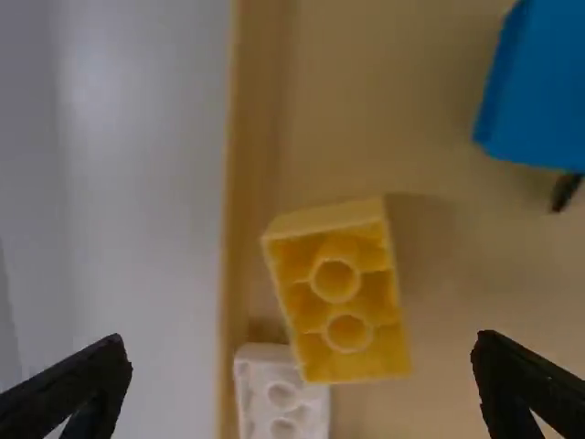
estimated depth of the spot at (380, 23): 0.097 m
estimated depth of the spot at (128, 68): 0.112 m
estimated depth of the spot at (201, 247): 0.128 m
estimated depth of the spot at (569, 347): 0.119 m
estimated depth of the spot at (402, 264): 0.117 m
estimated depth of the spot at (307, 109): 0.106 m
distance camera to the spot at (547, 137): 0.070 m
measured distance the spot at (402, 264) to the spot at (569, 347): 0.063 m
